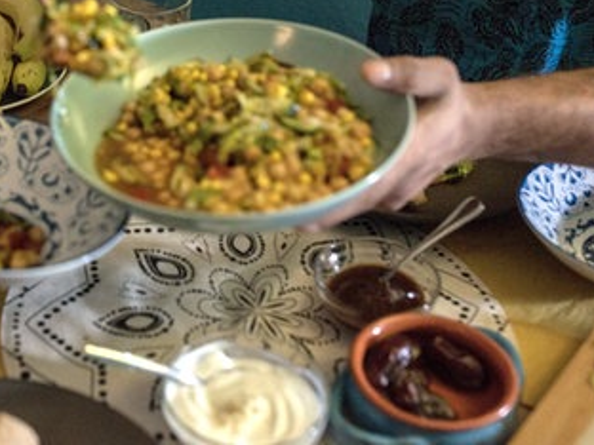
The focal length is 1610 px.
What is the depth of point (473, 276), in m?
1.29
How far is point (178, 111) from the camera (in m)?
1.19
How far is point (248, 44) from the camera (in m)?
1.26
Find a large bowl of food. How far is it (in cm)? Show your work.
Position in the image: (235, 126)
Edges: (52, 130), (414, 118)
Apparent size = sqrt((414 - 52)^2 + (130 - 118)^2) = 362 px
Physical size: about 26.3 cm
Depth = focal length * physical size / apparent size = 1610 * 26.3 / 362 = 117.0 cm
